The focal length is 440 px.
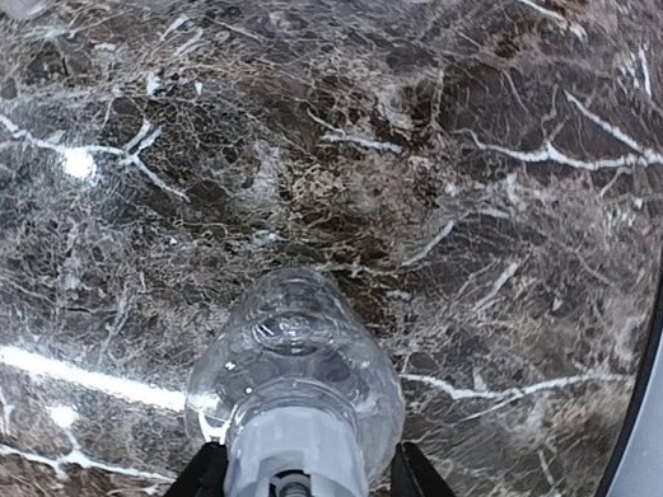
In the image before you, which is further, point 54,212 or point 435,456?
point 435,456

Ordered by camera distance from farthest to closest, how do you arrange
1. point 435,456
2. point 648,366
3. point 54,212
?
point 648,366 > point 435,456 > point 54,212

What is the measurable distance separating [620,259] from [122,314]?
35.0 cm

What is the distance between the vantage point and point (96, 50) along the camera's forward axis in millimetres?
238

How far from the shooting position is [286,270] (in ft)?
0.845

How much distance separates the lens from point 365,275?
262mm

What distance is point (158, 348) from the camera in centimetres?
25.5

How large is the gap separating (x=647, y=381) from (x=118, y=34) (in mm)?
498

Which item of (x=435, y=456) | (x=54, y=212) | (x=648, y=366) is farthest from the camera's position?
(x=648, y=366)

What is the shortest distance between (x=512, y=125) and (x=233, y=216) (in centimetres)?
18.9

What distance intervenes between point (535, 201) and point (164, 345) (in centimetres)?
25.7

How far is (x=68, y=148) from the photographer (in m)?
0.241

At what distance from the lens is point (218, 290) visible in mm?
255

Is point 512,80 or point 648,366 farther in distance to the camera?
point 648,366

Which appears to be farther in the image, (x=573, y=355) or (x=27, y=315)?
(x=573, y=355)

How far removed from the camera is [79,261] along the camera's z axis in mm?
247

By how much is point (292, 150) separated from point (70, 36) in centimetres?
17.7

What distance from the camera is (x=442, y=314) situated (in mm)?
268

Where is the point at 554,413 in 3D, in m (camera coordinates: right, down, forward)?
(0.167, 0.123, 0.281)

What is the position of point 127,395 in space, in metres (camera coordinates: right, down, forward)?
(-0.133, 0.098, 0.255)

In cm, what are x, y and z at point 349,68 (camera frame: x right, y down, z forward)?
(1.2, -11.1, 25.3)

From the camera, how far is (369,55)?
253 mm

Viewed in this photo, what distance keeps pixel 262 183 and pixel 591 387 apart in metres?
0.282
